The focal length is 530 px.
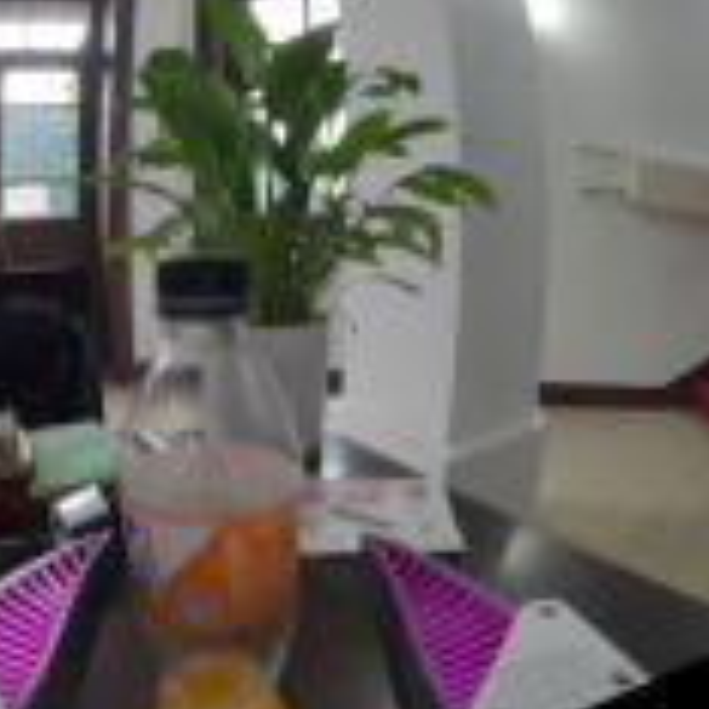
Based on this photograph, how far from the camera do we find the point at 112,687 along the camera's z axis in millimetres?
230

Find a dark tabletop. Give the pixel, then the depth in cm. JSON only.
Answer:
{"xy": [584, 578], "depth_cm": 37.2}

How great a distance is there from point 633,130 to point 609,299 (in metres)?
1.050

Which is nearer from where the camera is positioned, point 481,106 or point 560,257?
point 481,106

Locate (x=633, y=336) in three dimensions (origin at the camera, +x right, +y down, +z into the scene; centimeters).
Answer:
(177.2, -8.8, 296.7)

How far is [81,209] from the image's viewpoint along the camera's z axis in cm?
337.6

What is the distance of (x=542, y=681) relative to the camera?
0.075 m

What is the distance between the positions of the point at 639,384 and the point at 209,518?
3.445 m

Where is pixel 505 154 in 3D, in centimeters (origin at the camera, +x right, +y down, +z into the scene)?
(34.3, -41.6, 105.2)

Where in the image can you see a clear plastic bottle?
(221, 475)

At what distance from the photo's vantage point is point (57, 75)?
3024 millimetres

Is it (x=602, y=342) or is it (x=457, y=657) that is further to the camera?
(x=602, y=342)

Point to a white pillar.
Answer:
(463, 81)

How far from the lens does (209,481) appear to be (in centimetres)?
12.2

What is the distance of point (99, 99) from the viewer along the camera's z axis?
3.210m

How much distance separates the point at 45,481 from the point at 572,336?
320.9cm

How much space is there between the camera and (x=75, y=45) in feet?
9.985

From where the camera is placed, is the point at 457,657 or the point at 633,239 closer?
the point at 457,657

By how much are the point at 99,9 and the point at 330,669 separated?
4.303 m

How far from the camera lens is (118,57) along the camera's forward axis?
306.0cm
